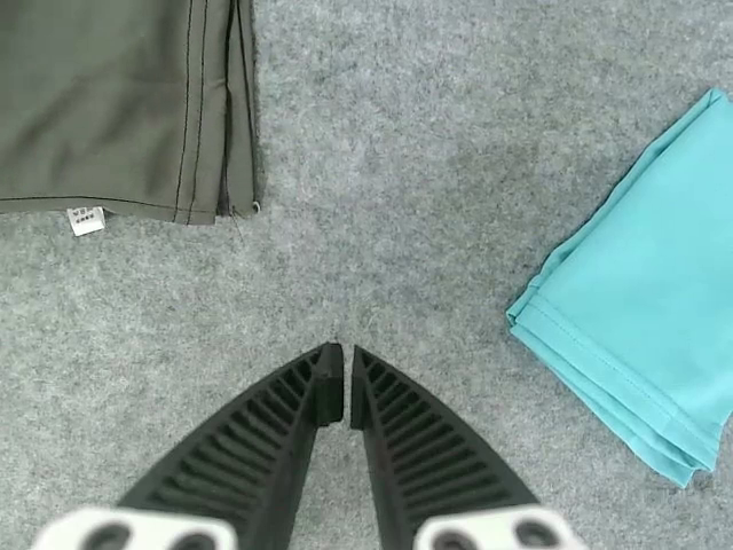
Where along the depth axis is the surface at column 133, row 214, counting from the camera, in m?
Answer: 0.258 metres
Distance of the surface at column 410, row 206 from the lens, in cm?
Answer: 27.5 centimetres
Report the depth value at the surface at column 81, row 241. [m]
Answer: 0.255 metres
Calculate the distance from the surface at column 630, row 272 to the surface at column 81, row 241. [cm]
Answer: 28.0 centimetres
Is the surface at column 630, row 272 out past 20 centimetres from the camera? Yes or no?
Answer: Yes
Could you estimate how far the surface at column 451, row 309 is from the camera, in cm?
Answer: 28.2 centimetres
